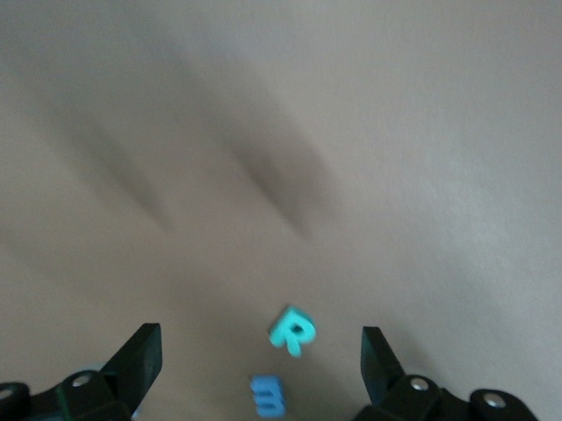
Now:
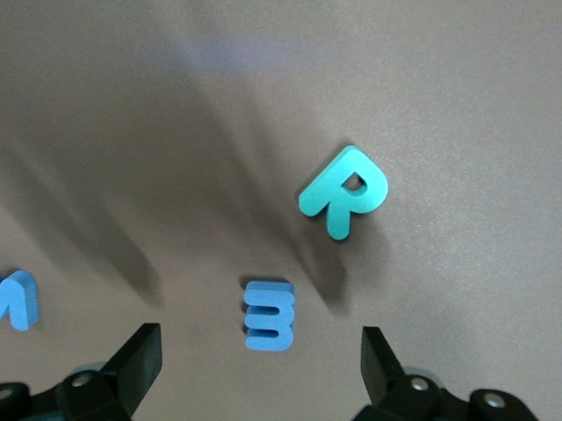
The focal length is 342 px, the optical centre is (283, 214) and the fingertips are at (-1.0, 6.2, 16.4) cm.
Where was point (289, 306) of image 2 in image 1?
[277, 391]
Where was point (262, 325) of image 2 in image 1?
[265, 402]
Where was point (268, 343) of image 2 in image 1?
[270, 412]
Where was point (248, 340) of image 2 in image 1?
[258, 411]
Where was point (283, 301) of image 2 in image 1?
[273, 388]
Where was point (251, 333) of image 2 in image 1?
[260, 407]
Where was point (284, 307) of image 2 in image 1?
[275, 391]
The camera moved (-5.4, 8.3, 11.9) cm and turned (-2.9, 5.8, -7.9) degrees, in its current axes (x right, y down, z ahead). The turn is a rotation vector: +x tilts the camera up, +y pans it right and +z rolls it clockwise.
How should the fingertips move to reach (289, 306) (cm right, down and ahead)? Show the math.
In image 1: (277, 391)
Lens distortion: small
Corrected for the turn = (277, 391) rotated by (2.9, -5.8, 7.9) degrees = (220, 367)
Parallax in x = 220 - 289 = -69 px
Pixels from centre = 220 - 283 = -63 px
Depth = (focal length * move right - pixels from centre * move ahead) / parallax = (342 * (-5.4) - (-63) * 11.9) / (-69) = (-1846.8 - (-749.7)) / (-69) = -1097.1 / (-69) = 15.9 cm
Right of the camera = (x - centre x) * depth / focal length = (289 - 283) * 15.9 / 342 = 0.3 cm
Down from the camera = (y - centre y) * depth / focal length = (306 - 214) * 15.9 / 342 = 4.3 cm
From the fingertips = (right, down, depth) - fingertips = (0.3, 4.3, 15.9) - (-1.0, 6.2, 16.4) = (1.3, -1.9, -0.5) cm
Between the fingers? no
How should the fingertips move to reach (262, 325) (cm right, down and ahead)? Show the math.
In image 1: (265, 402)
Lens distortion: small
Corrected for the turn = (265, 402) rotated by (2.9, -5.8, 7.9) degrees = (207, 376)
Parallax in x = 207 - 262 = -55 px
Pixels from centre = 207 - 283 = -76 px
Depth = (focal length * move right - pixels from centre * move ahead) / parallax = (342 * (-5.4) - (-76) * 11.9) / (-55) = (-1846.8 - (-904.4)) / (-55) = -942.4 / (-55) = 17.1 cm
Right of the camera = (x - centre x) * depth / focal length = (262 - 283) * 17.1 / 342 = -1.1 cm
Down from the camera = (y - centre y) * depth / focal length = (325 - 214) * 17.1 / 342 = 5.6 cm
From the fingertips = (right, down, depth) - fingertips = (-1.1, 5.6, 17.1) - (-1.0, 6.2, 16.4) = (-0.1, -0.6, 0.7) cm
Between the fingers? maybe
